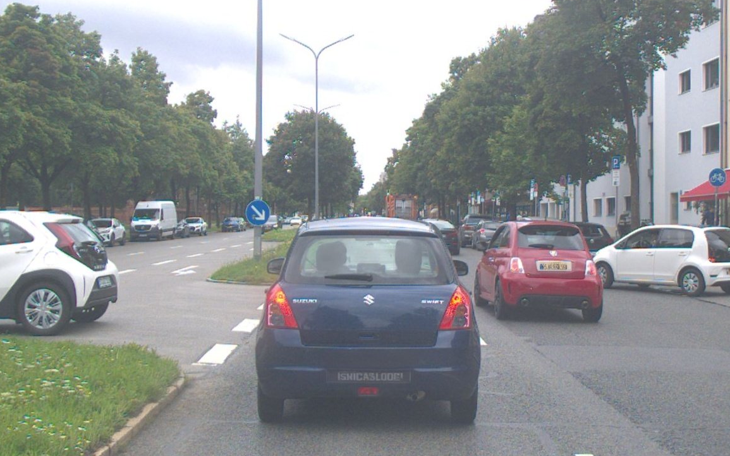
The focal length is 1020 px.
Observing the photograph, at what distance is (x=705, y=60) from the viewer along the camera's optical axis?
4809cm

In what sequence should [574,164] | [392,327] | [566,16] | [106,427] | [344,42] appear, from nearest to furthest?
[106,427] < [392,327] < [566,16] < [574,164] < [344,42]

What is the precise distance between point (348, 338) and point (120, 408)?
1.63 metres

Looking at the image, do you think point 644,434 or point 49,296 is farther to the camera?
point 49,296

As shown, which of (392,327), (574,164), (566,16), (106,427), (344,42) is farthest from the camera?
(344,42)

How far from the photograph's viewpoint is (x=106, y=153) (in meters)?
54.7

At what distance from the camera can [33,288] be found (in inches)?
510

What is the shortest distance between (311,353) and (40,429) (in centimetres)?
201

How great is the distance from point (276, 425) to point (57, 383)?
150cm

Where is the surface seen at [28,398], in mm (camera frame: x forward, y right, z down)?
(6547, -2127, 1031)

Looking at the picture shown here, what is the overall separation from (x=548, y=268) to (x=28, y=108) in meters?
36.9

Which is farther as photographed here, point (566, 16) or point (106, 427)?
point (566, 16)

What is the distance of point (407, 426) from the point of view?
23.6ft

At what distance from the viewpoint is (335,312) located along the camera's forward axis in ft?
23.5

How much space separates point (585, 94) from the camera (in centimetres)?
3322

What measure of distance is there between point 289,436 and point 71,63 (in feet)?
150

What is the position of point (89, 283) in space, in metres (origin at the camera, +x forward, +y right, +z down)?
(12.78, -3.41, 0.66)

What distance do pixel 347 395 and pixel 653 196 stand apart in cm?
5259

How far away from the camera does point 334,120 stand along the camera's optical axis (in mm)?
75788

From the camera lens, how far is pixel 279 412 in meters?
7.37

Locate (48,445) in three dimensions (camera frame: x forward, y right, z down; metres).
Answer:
(5.68, -1.74, 1.14)

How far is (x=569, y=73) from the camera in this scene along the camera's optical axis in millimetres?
31548
